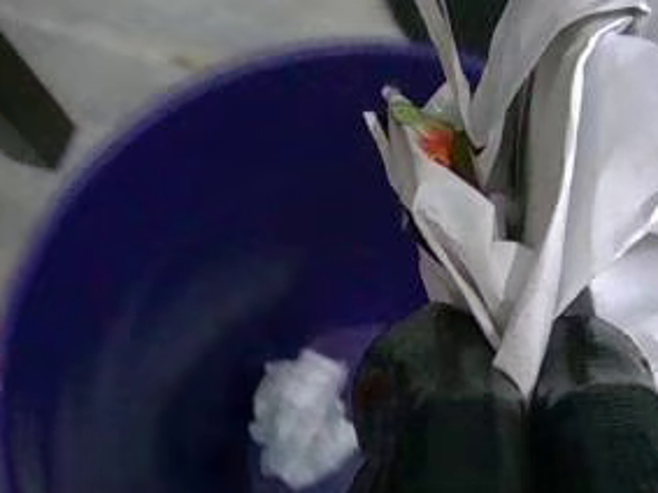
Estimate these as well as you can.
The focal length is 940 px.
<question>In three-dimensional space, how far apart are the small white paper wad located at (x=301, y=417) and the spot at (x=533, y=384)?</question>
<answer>51.5 cm</answer>
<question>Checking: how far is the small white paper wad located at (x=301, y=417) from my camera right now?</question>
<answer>58.4 cm</answer>
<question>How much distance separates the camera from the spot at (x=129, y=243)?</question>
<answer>38.9 cm</answer>
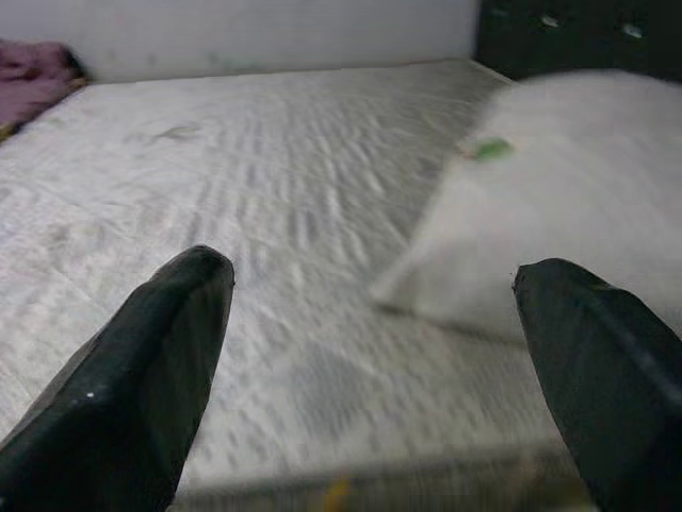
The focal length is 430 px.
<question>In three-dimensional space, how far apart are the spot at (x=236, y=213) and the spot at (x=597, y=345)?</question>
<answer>59.2 cm</answer>
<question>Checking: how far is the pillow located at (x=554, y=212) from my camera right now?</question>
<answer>35.9 cm</answer>
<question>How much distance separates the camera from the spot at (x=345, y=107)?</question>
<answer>104.0 cm</answer>
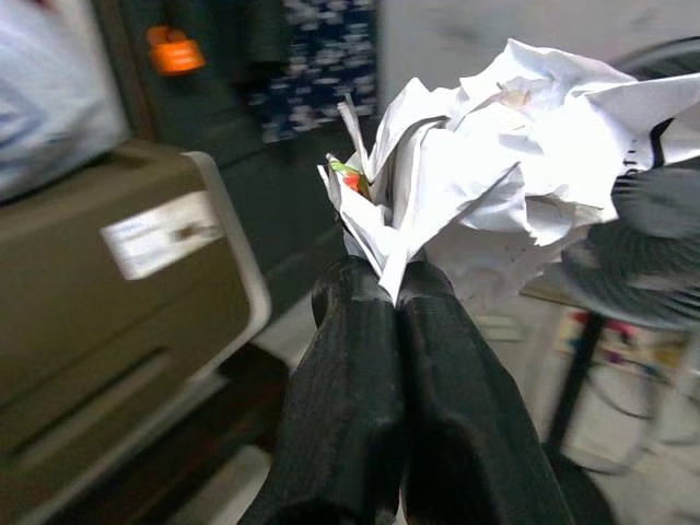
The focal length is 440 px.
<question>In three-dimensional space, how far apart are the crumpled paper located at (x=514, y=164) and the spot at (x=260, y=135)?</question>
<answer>99.1 cm</answer>
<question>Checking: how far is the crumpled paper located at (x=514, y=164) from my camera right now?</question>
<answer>9.8 cm</answer>
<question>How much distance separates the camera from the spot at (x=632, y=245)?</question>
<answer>42.3 cm</answer>
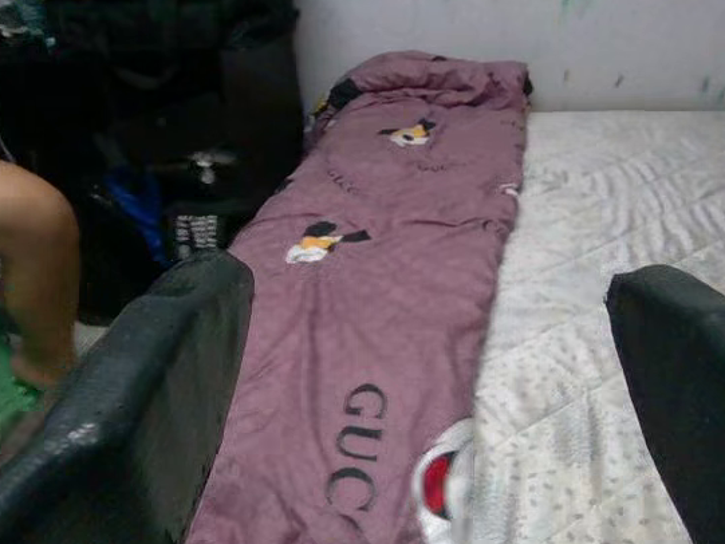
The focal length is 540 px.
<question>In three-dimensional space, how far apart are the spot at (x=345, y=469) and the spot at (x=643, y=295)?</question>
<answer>42.9 cm</answer>
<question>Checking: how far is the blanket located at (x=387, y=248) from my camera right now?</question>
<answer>77.2 cm</answer>
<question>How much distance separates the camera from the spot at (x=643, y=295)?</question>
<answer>8.8 cm</answer>
